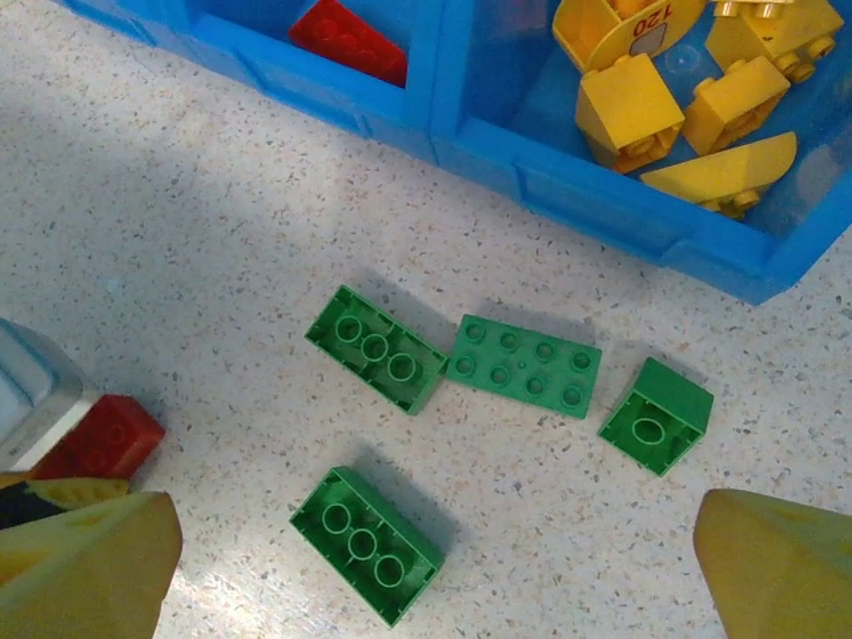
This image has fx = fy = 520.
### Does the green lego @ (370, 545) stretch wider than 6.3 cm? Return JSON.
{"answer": false}

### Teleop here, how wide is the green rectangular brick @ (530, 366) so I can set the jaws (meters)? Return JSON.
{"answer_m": 0.031}

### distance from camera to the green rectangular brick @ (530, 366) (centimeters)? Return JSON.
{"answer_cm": 22.9}

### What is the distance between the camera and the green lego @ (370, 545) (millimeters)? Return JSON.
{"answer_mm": 230}

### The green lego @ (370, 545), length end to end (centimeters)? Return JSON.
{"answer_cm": 6.4}

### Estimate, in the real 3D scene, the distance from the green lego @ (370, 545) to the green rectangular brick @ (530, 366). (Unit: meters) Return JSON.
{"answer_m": 0.106}

